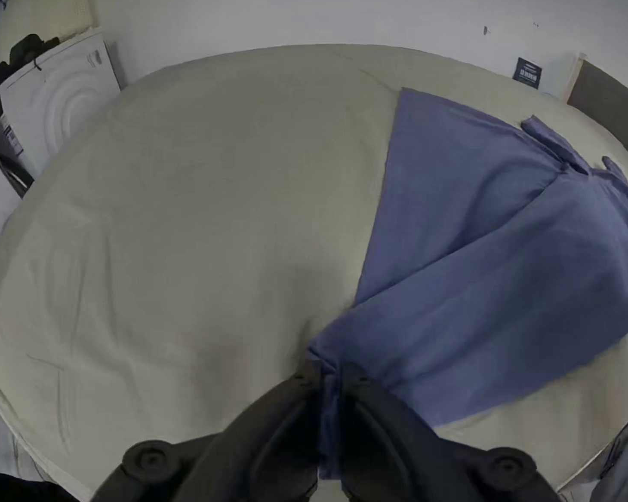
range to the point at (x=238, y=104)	29.7 cm
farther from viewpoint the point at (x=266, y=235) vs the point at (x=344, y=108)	The point at (x=344, y=108)
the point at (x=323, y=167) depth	19.8 cm
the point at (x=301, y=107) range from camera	27.3 cm
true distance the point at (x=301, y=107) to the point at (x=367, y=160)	13.8 cm
